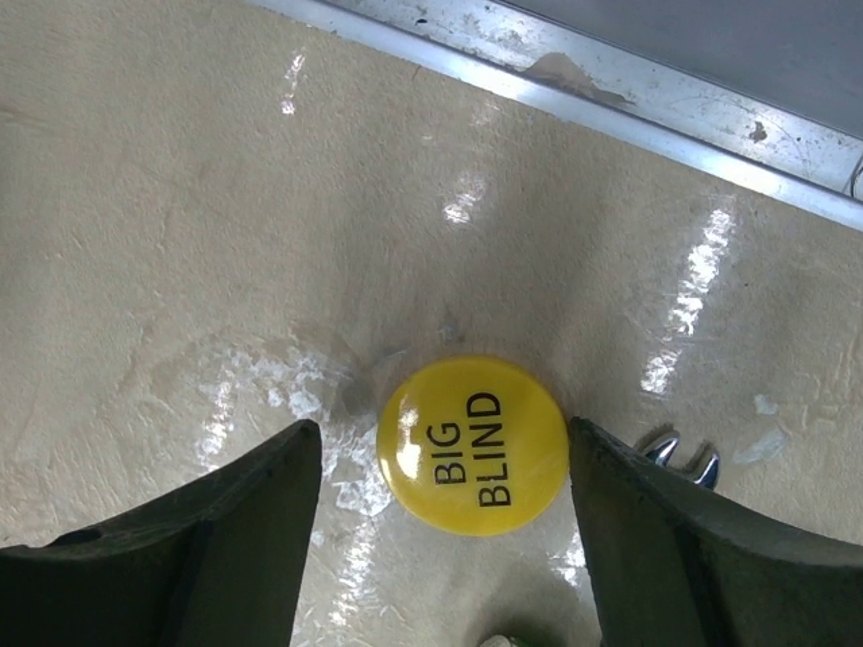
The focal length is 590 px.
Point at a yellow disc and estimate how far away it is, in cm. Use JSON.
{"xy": [471, 427], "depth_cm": 14.5}
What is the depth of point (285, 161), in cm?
14.1
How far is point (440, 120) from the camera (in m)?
0.135
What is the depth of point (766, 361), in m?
0.143
